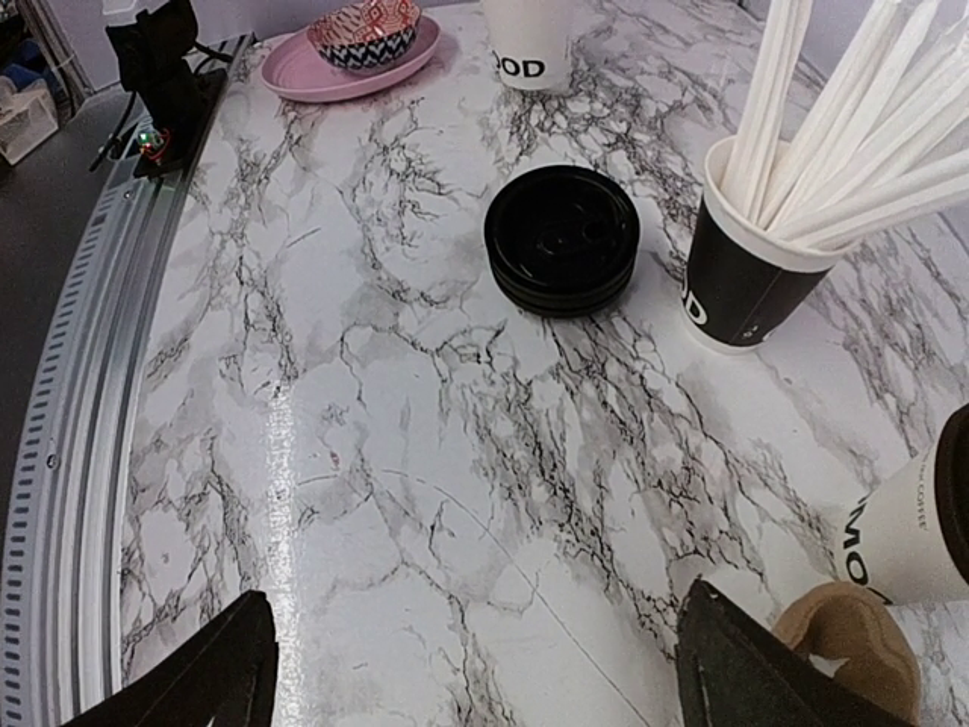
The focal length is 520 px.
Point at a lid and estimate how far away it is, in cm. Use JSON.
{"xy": [563, 226], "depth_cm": 31.0}
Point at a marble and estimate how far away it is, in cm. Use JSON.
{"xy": [476, 499], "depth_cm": 26.3}
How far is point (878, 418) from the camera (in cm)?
26.4
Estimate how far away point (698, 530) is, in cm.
24.5
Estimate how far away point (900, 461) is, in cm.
24.8
